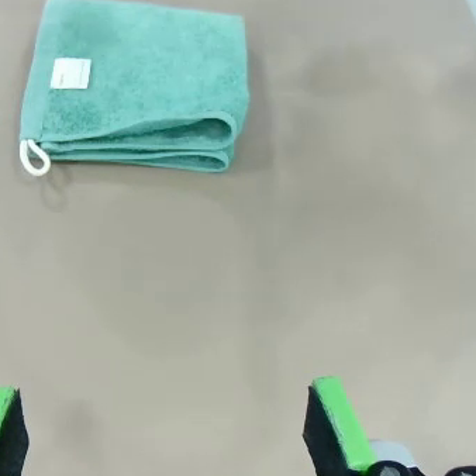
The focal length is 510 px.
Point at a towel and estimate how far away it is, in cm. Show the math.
Pixel: (138, 85)
Endpoints: (27, 86), (247, 86)
Size in pixels = 247 - 27 = 220 px
Actual size: about 18.2 cm
Distance = focal length * actual size / size in pixels = 510 * 18.2 / 220 = 42.2 cm
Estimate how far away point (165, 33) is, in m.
0.429
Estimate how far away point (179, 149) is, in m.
0.387
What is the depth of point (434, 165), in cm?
41.5
